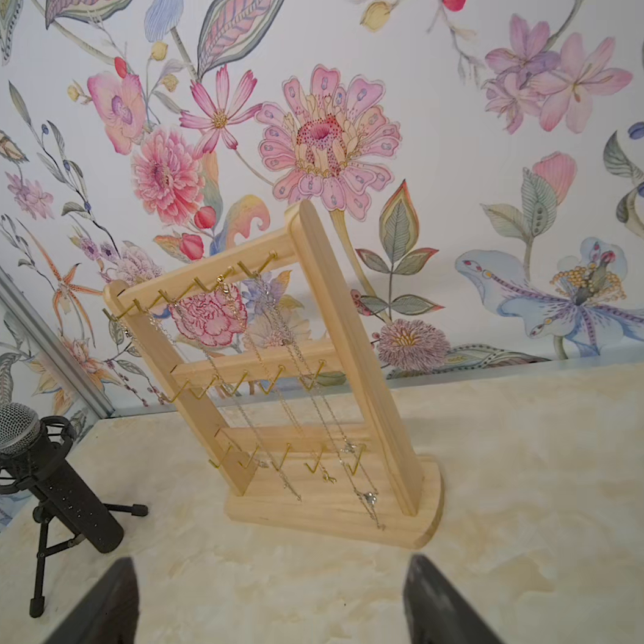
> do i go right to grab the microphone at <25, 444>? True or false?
false
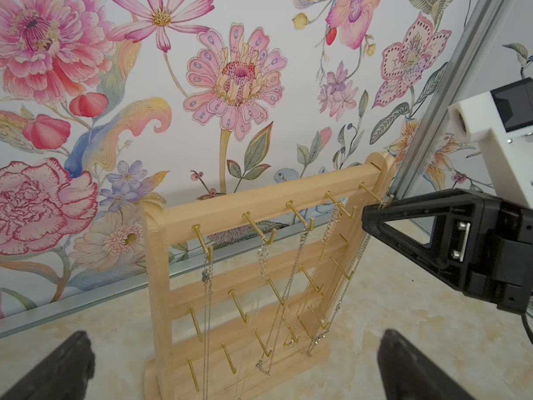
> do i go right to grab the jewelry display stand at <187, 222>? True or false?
false
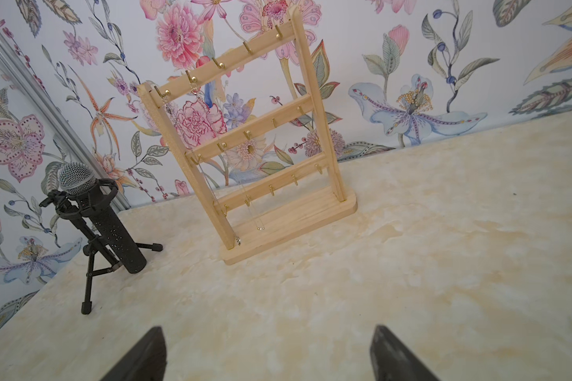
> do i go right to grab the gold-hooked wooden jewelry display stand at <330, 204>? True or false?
true
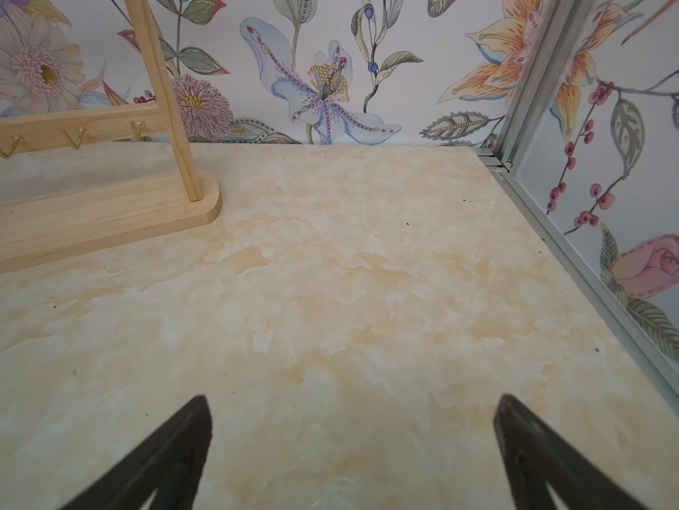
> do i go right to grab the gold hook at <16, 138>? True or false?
false
